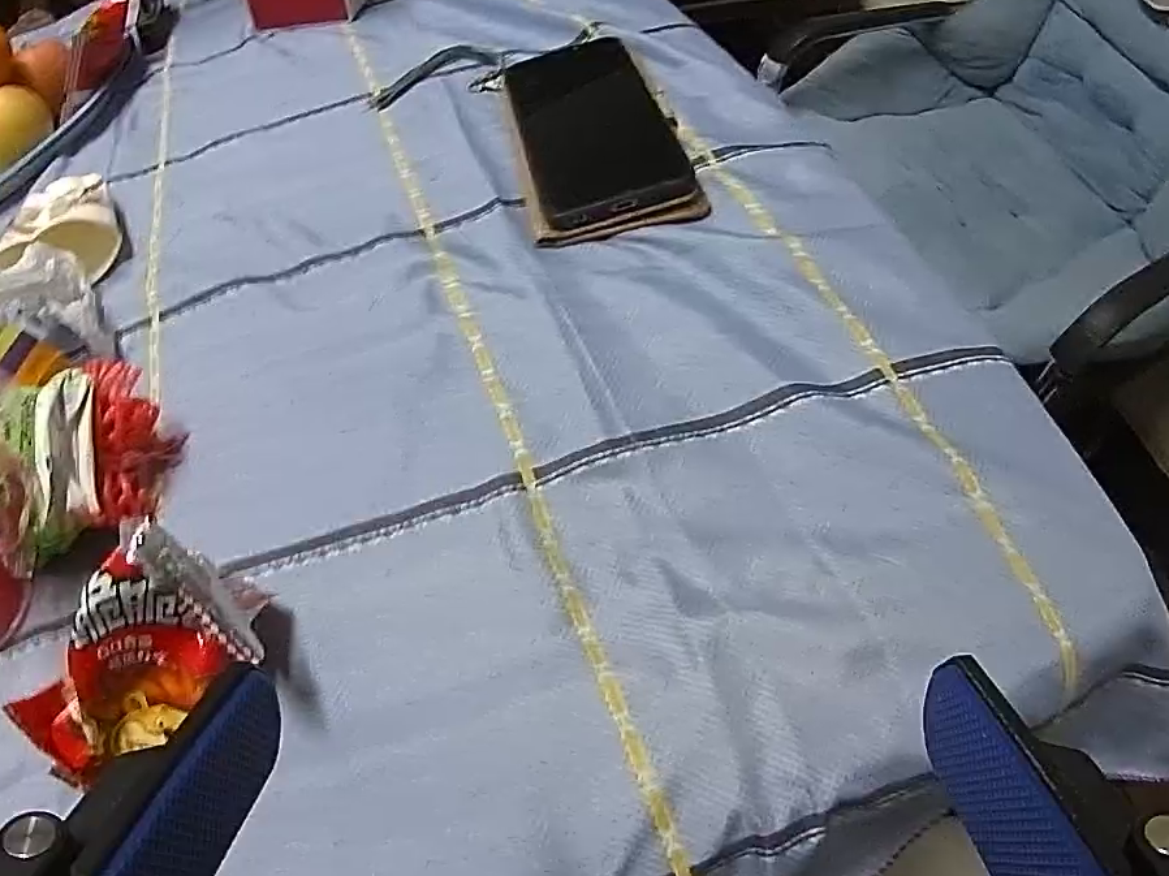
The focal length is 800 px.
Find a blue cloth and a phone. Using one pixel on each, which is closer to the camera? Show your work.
Blue cloth: pixel (602, 365), depth ≈ 33.5 cm
Phone: pixel (608, 136), depth ≈ 40.1 cm
Depths: 33.5 < 40.1
Closer to the camera: blue cloth
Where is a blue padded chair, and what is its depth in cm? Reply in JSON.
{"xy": [1056, 142], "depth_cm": 84.9}
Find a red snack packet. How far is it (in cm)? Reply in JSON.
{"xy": [146, 664], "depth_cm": 22.5}
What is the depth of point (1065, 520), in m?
0.273
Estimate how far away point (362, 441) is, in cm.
31.8
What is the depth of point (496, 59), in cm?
48.9
